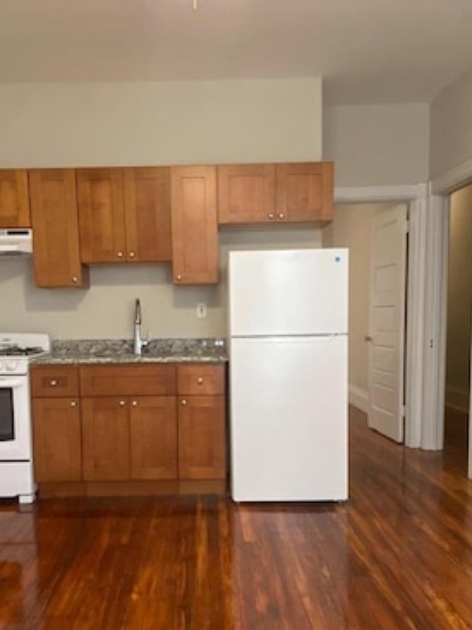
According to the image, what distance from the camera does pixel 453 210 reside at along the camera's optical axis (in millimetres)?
6939

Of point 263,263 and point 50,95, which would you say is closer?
point 263,263

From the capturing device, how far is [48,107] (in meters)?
4.37

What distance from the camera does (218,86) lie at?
4441mm

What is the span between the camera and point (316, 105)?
4.46 metres

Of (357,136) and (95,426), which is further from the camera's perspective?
(357,136)

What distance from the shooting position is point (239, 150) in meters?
4.44

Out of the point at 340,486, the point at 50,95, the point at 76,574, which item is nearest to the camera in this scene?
the point at 76,574

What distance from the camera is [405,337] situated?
16.4ft

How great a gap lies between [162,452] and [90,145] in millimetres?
2256

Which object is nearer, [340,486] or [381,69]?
[340,486]

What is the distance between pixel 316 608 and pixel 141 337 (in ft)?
8.32

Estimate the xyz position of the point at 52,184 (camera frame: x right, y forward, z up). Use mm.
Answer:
(-1256, 4099, 848)

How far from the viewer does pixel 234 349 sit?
3.63 m

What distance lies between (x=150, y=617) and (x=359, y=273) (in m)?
5.18

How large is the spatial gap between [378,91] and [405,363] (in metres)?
2.10

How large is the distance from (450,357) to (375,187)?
2619mm

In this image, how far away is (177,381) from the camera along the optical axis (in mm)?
3782

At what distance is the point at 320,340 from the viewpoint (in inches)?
143

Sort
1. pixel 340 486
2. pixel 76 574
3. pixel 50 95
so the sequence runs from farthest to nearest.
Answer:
pixel 50 95, pixel 340 486, pixel 76 574

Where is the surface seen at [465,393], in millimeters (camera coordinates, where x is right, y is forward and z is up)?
(2434, 6396, -894)

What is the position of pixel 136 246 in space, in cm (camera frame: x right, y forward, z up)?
(-69, 413, 44)

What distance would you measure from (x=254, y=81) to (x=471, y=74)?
57.3 inches
